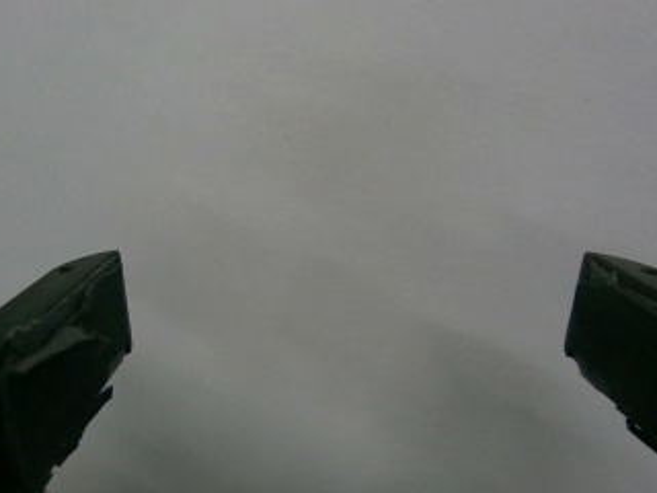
The spot at x=356, y=161 sits 6.3 inches from the camera.
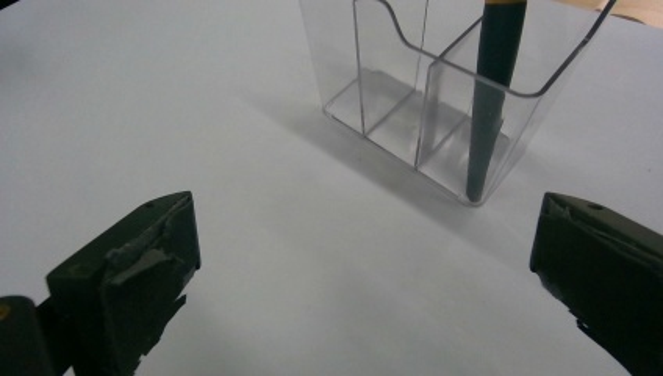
The spot at x=437, y=155 sits 7.2 inches from the camera.
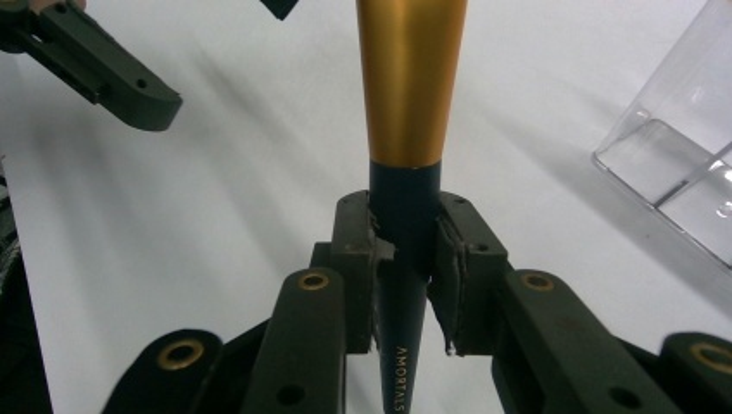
The spot at x=232, y=209 sits 8.5 inches from the camera.
